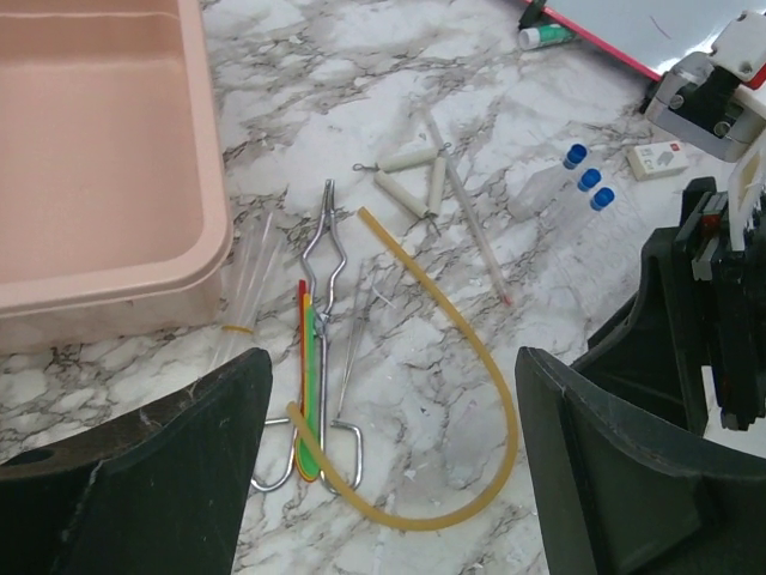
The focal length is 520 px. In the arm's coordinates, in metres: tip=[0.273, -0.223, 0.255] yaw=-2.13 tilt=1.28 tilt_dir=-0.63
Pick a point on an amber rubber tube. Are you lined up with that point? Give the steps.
Amber rubber tube: pixel (403, 524)
Where the gripper would land if it went straight down: (339, 450)
Gap right in the picture ≈ 0.047 m
Gap up in the picture ≈ -0.049 m
Picture right, in the arm's axes = (cos(yaw), sin(yaw)) = (cos(-2.13), sin(-2.13)) = (-0.531, -0.848)
Picture up, in the arm's axes = (-sin(yaw), cos(yaw)) = (0.848, -0.531)
Move = gap right * picture right + gap up * picture up = 0.047 * (-0.531, -0.848) + (-0.049) * (0.848, -0.531) = (-0.067, -0.014) m
Goal = tip + move = (0.273, -0.223) + (-0.067, -0.014) = (0.206, -0.237) m
Distance to move = sqrt((-0.067)^2 + (-0.014)^2) = 0.068 m
Lined up (within 0.02 m)? 0.068 >= 0.02, so no
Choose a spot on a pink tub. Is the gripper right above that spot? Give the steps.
Pink tub: pixel (72, 228)
Where the gripper would land if it went straight down: (339, 450)
Gap right in the picture ≈ -0.202 m
Gap up in the picture ≈ 0.151 m
Picture right, in the arm's axes = (cos(yaw), sin(yaw)) = (cos(-2.13), sin(-2.13)) = (-0.531, -0.848)
Picture up, in the arm's axes = (-sin(yaw), cos(yaw)) = (0.848, -0.531)
Move = gap right * picture right + gap up * picture up = -0.202 * (-0.531, -0.848) + 0.151 * (0.848, -0.531) = (0.235, 0.091) m
Goal = tip + move = (0.273, -0.223) + (0.235, 0.091) = (0.508, -0.132) m
Distance to move = sqrt(0.235^2 + 0.091^2) = 0.252 m
Lined up (within 0.02 m)? 0.252 >= 0.02, so no
